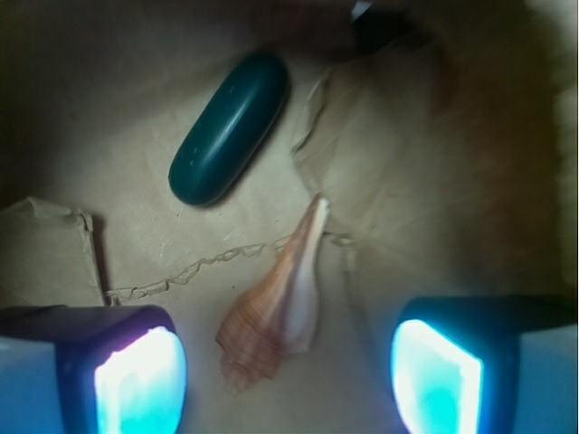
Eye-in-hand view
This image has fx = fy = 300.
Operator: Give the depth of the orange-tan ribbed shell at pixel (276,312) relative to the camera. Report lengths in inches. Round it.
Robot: Approximately 5in
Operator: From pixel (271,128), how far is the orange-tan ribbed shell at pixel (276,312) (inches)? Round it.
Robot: Approximately 3in
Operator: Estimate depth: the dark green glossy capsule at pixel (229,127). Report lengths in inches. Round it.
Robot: Approximately 5in
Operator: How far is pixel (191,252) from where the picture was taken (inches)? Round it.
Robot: Approximately 5in
